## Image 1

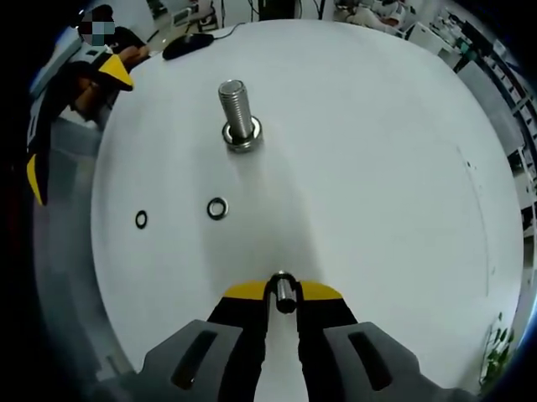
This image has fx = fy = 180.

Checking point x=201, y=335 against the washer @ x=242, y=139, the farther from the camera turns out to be the washer @ x=242, y=139.
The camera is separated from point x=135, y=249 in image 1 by 13.5 cm.
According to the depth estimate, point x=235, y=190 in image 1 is 14.8 cm from the camera.
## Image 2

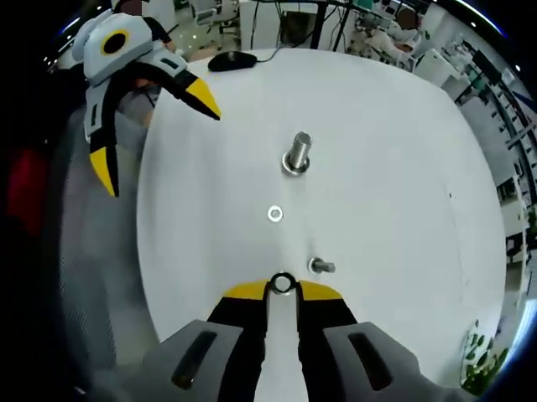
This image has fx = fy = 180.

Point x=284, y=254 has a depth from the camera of 20.4 cm.
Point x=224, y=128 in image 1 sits 14.5 cm from the camera.
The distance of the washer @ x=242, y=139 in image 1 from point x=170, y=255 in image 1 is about 12.1 cm.
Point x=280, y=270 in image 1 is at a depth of 13.2 cm.
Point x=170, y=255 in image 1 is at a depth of 13.4 cm.
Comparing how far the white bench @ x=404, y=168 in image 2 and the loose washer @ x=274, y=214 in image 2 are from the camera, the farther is the white bench.
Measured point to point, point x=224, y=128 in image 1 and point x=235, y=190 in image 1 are 5.7 cm apart.
